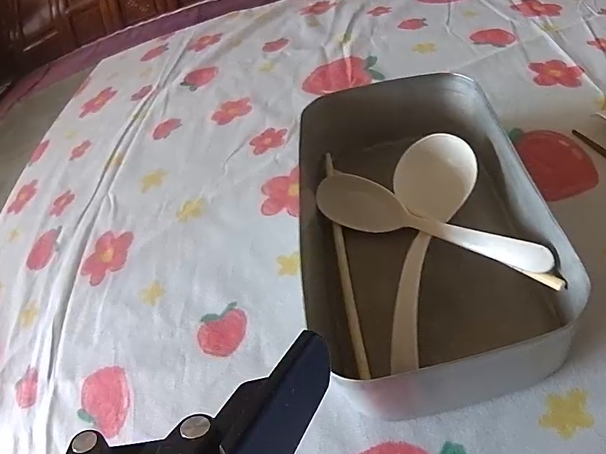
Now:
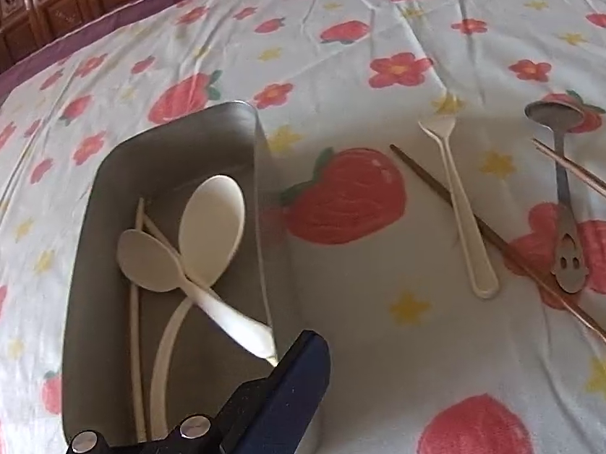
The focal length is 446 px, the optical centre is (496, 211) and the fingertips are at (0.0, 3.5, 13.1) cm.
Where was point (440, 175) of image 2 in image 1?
out of view
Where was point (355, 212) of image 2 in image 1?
[556, 178]
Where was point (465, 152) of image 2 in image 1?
out of view
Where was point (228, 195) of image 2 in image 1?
[454, 149]
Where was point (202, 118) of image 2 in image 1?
[407, 85]
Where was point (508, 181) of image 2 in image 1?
out of view
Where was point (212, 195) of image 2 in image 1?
[432, 149]
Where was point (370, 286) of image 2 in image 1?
[586, 233]
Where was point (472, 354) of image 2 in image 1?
out of view
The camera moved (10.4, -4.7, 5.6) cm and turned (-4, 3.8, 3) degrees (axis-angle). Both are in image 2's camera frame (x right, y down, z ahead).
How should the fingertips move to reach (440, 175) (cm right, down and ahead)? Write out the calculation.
In image 1: out of view, so can't triangulate
Depth by eye ~ 27.7 cm
Right of the camera = (x - centre x) * depth / focal length = (440 - 496) * 27.7 / 446 = -3.5 cm
Down from the camera = (y - centre y) * depth / focal length = (175 - 211) * 27.7 / 446 = -2.2 cm
From the fingertips = (right, down, depth) - fingertips = (-3.5, -2.2, 27.7) - (0.0, 3.5, 13.1) = (-3.5, -5.7, 14.6) cm
Between the fingers? no
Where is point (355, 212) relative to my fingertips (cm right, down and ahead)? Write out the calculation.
In image 1: (556, 178)
Lens distortion: small
Without the rotation = (556, 178) rotated by (4, -3.8, -3) degrees = (524, 144)
Shift in x = 524 - 355 = 169 px
Pixels from centre = 524 - 496 = 28 px
Depth = (focal length * move right - pixels from centre * move ahead) / shift = (446 * 10.4 - 28 * 5.6) / 169 = (4638.4 - 156.8) / 169 = 4481.6 / 169 = 26.5 cm
Right of the camera ~ -8.7 cm
Down from the camera ~ 0.0 cm
From the fingertips = (right, down, depth) - fingertips = (-8.7, 0.0, 26.5) - (0.0, 3.5, 13.1) = (-8.7, -3.5, 13.4) cm
Between the fingers? no
